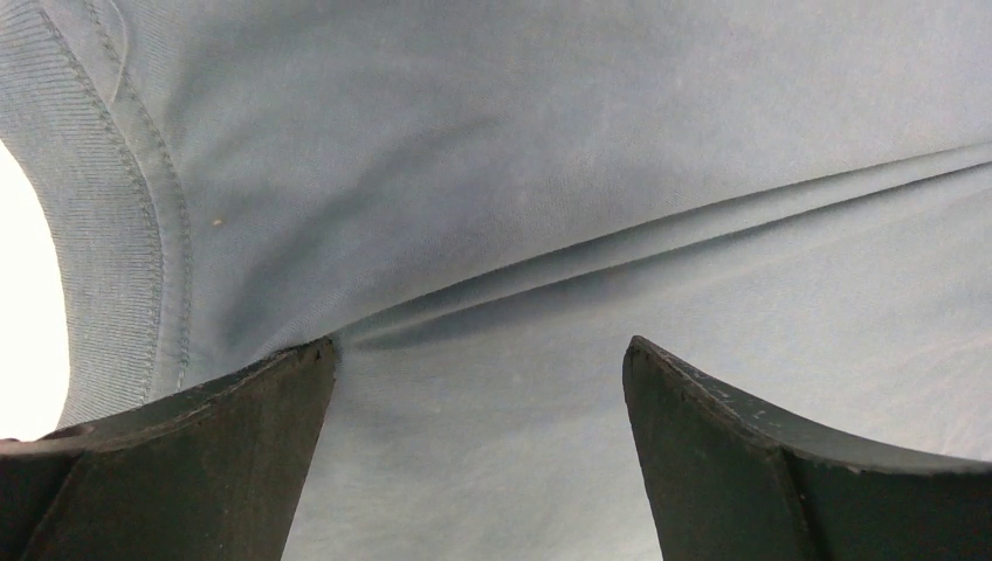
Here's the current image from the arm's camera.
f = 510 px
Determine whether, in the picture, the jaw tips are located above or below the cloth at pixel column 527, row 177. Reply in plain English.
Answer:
In the picture, the jaw tips are below the cloth at pixel column 527, row 177.
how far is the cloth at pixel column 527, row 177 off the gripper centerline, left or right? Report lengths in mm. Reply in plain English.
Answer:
Something like 15 mm right.
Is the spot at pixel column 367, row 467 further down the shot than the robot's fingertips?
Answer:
Yes.
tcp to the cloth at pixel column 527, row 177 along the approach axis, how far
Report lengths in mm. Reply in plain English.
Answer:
36 mm or so.
